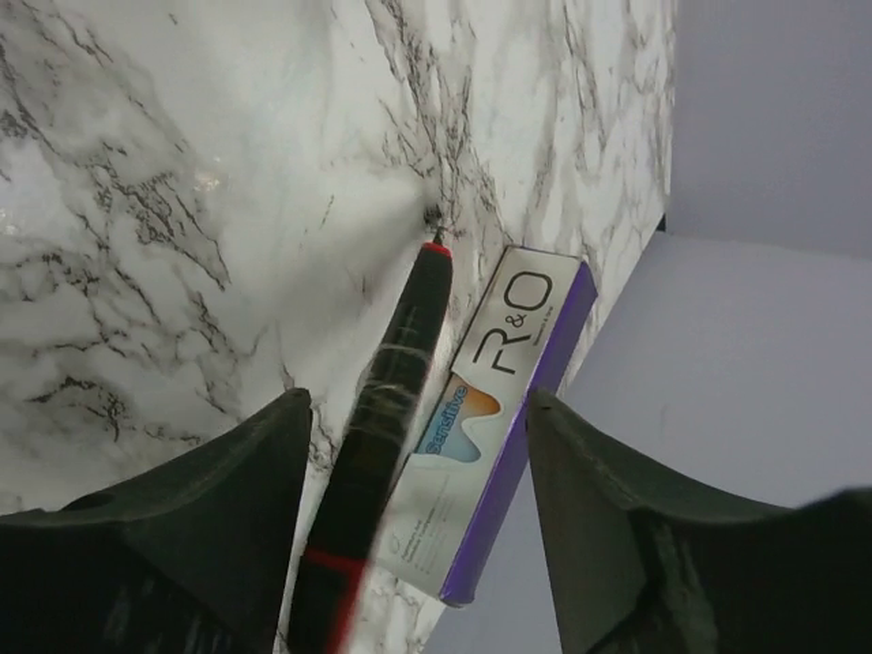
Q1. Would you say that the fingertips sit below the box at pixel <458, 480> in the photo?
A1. no

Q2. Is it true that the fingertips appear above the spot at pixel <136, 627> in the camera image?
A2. yes

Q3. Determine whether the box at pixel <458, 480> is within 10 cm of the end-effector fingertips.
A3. no

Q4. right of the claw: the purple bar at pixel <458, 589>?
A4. yes

